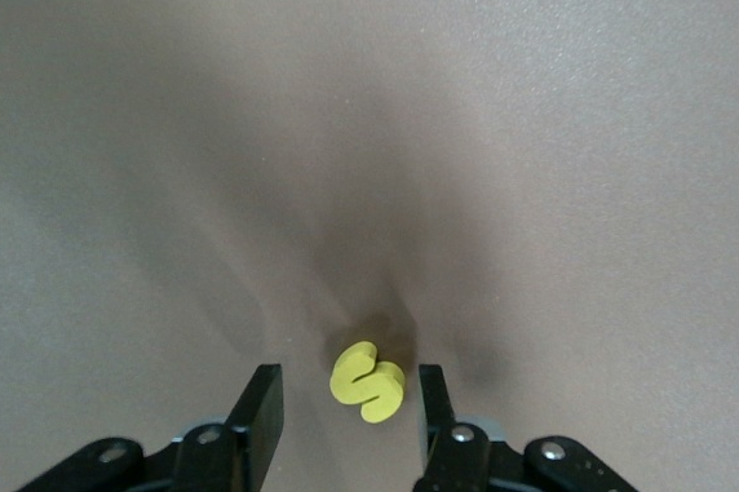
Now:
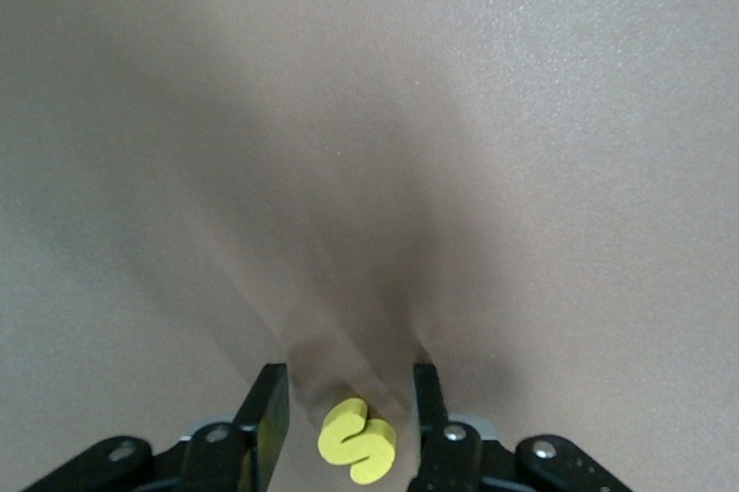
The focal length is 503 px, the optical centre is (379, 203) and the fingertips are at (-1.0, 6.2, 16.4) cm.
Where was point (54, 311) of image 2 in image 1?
[53, 282]
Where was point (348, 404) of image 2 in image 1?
[358, 347]
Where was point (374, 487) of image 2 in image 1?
[384, 426]
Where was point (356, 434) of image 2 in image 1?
[367, 374]
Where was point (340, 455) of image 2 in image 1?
[351, 394]
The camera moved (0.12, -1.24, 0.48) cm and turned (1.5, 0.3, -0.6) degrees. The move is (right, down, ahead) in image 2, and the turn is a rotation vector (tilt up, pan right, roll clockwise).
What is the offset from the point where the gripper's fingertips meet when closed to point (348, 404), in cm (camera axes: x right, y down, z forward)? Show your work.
Same point in image 1: (358, 347)
Lens distortion: small
With the camera's turn undone = (358, 347) rotated by (-1.5, -0.3, 0.6) degrees = (354, 361)
Shift in y = 361 - 404 = -43 px
Pixels from centre = 361 - 203 = 158 px
Depth = (focal length × move down - pixels from centre × move ahead) / shift = (503 × (-1.24) - 158 × 0.48) / (-43) = (-623.72 - 75.84) / (-43) = -699.56 / (-43) = 16.3 cm
Right of the camera = (x - centre x) × depth / focal length = (348 - 379) × 16.3 / 503 = -1.0 cm
Down from the camera = (y - centre y) × depth / focal length = (404 - 203) × 16.3 / 503 = 6.5 cm
Offset = (right, down, depth) - fingertips = (-1.0, 6.5, 16.3) - (-1.0, 6.2, 16.4) = (0.0, 0.3, -0.1) cm
Between the fingers? yes
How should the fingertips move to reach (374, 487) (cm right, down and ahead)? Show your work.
Same point in image 1: (384, 426)
Lens distortion: small
With the camera's turn undone = (384, 426) rotated by (-1.5, -0.3, 0.6) degrees = (379, 442)
Shift in y = 442 - 487 = -45 px
Pixels from centre = 442 - 203 = 239 px
Depth = (focal length × move down - pixels from centre × move ahead) / shift = (503 × (-1.24) - 239 × 0.48) / (-45) = (-623.72 - 114.72) / (-45) = -738.44 / (-45) = 16.4 cm
Right of the camera = (x - centre x) × depth / focal length = (374 - 379) × 16.4 / 503 = -0.2 cm
Down from the camera = (y - centre y) × depth / focal length = (487 - 203) × 16.4 / 503 = 9.3 cm
Offset = (right, down, depth) - fingertips = (-0.2, 9.3, 16.4) - (-1.0, 6.2, 16.4) = (0.8, 3.1, 0.0) cm
Between the fingers? no
